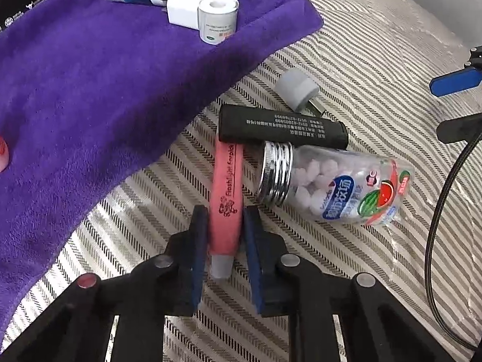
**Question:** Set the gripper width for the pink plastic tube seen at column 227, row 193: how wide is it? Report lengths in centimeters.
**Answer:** Roughly 1.7 cm.

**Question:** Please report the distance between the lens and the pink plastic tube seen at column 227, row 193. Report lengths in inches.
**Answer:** Depth: 4.8 in.

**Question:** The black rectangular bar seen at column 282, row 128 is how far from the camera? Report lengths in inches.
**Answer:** Looks like 5.1 in.

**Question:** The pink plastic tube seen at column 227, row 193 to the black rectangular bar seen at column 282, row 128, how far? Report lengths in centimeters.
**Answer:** roughly 4.5 cm

